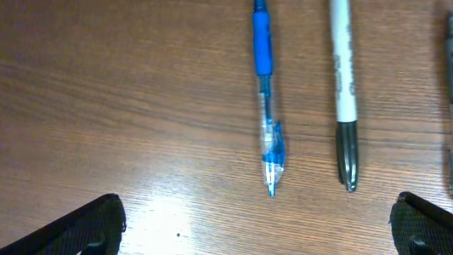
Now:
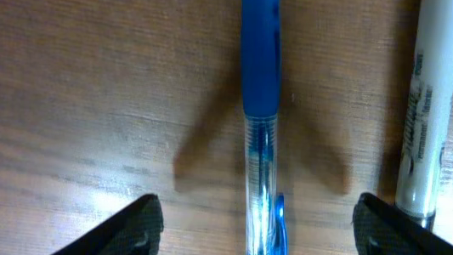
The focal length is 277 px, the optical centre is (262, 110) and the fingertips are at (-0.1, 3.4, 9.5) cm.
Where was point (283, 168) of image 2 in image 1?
[279, 106]
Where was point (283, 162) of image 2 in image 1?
[279, 102]
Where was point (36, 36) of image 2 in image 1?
[165, 49]
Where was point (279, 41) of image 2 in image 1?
[270, 41]
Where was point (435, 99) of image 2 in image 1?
[342, 61]
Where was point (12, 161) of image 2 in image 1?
[147, 111]
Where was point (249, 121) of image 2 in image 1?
[259, 79]
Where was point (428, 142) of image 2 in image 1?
[342, 82]
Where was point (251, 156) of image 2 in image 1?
[260, 95]
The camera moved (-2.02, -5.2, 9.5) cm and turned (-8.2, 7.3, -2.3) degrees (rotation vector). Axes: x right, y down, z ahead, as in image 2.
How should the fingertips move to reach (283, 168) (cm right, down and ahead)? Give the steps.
Same point in image 1: (279, 106)
Lens distortion: small
Without the rotation = (279, 106) rotated by (8.2, -7.3, 2.3) degrees = (245, 66)
Disparity in y = 66 - 168 = -102 px
Pixels from centre = 66 - 110 = -44 px
Depth = (focal length * move down - pixels from centre * move ahead) / disparity = (277 * (-5.2) - (-44) * 9.5) / (-102) = (-1440.4 - (-418)) / (-102) = -1022.4 / (-102) = 10.0 cm
Right of the camera = (x - centre x) * depth / focal length = (283 - 262) * 10.0 / 277 = 0.8 cm
Down from the camera = (y - centre y) * depth / focal length = (168 - 110) * 10.0 / 277 = 2.1 cm
From the fingertips = (right, down, depth) - fingertips = (0.8, 2.1, 10.0) - (-0.1, 3.4, 9.5) = (0.9, -1.3, 0.5) cm
Would the fingertips close on that exact spot? maybe
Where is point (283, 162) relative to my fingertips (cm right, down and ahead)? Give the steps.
Same point in image 1: (279, 102)
Lens distortion: small
Without the rotation = (279, 102) rotated by (8.2, -7.3, 2.3) degrees = (245, 62)
Disparity in y = 62 - 162 = -100 px
Pixels from centre = 62 - 110 = -48 px
Depth = (focal length * move down - pixels from centre * move ahead) / disparity = (277 * (-5.2) - (-48) * 9.5) / (-100) = (-1440.4 - (-456)) / (-100) = -984.4 / (-100) = 9.8 cm
Right of the camera = (x - centre x) * depth / focal length = (283 - 262) * 9.8 / 277 = 0.7 cm
Down from the camera = (y - centre y) * depth / focal length = (162 - 110) * 9.8 / 277 = 1.8 cm
From the fingertips = (right, down, depth) - fingertips = (0.7, 1.8, 9.8) - (-0.1, 3.4, 9.5) = (0.8, -1.6, 0.3) cm
Would the fingertips close on that exact spot? maybe
